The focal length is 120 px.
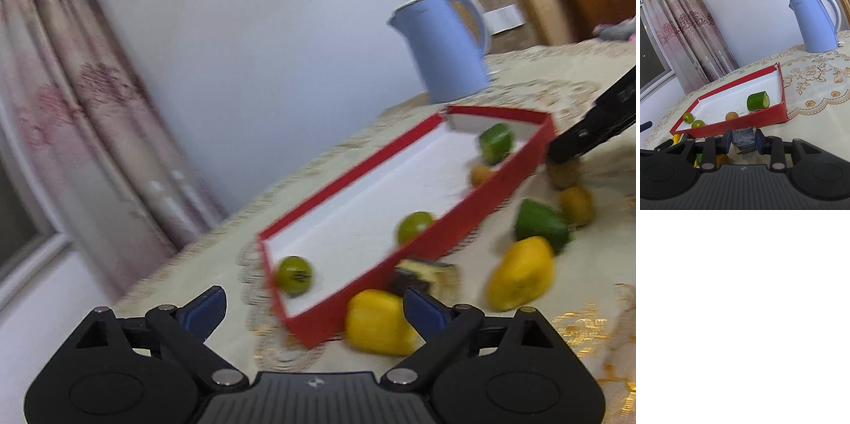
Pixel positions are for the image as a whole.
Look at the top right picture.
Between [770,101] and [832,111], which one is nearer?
[832,111]

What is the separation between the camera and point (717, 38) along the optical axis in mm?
1098

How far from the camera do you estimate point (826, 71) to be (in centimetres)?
22.5

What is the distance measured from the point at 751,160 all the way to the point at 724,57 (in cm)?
116.2

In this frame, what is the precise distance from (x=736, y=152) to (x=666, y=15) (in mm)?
1263

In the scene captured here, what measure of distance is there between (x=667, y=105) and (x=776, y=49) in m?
1.17

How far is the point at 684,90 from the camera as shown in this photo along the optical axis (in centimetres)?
105.5

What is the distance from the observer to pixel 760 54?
117.2cm

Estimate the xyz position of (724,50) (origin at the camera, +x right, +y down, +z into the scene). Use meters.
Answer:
(-0.220, -0.585, 1.189)

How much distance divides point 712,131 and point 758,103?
105 millimetres

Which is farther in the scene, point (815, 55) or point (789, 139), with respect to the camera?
point (815, 55)

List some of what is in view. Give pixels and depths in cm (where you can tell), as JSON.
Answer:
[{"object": "dark block", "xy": [744, 139], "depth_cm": 12.9}, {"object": "red tray", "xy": [756, 123]}]

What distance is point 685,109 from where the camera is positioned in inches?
20.91

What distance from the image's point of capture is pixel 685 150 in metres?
0.07

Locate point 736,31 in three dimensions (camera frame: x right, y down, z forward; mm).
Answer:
(-92, -788, 1123)

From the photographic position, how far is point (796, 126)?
16.3 centimetres

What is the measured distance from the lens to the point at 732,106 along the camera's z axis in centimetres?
30.6

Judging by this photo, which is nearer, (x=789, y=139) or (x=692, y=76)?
(x=789, y=139)
